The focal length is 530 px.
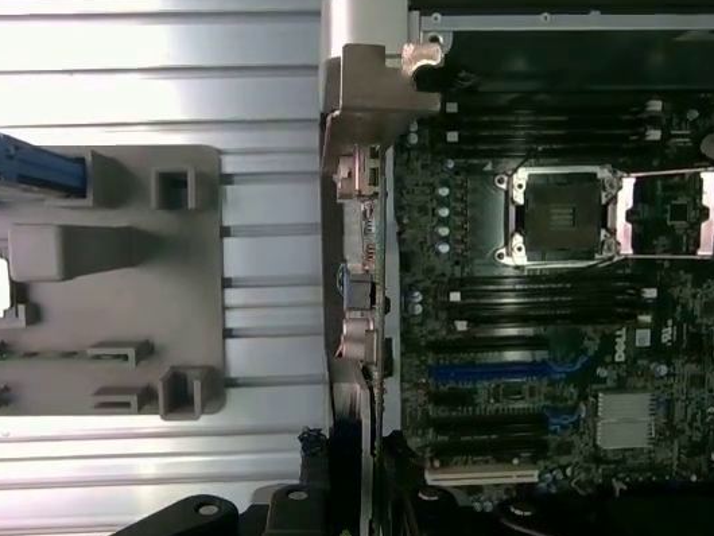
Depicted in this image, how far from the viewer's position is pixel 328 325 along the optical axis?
1.319ft

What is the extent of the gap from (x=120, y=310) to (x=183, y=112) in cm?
15.9

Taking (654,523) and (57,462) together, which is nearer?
(654,523)

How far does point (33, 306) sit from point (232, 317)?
15.2 cm

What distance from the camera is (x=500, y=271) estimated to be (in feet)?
1.34

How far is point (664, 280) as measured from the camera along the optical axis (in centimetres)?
41.8

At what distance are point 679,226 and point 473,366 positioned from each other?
191 millimetres

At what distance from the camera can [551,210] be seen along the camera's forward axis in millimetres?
406

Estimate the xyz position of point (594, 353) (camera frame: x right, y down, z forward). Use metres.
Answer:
(0.185, 0.067, 0.418)

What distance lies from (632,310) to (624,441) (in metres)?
0.10

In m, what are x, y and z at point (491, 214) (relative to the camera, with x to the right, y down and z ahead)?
(0.100, -0.039, 0.404)

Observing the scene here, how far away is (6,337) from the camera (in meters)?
0.39

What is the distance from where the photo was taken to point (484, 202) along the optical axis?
15.84 inches

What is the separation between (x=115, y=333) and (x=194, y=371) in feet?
0.23

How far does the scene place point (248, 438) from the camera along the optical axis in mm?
421

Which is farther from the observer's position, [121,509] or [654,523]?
[121,509]

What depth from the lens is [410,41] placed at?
0.25 metres

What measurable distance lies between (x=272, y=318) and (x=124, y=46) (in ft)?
0.77

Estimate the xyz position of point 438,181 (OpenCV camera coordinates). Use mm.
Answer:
(60, -64, 399)

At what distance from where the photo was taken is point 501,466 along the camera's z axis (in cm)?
41.3
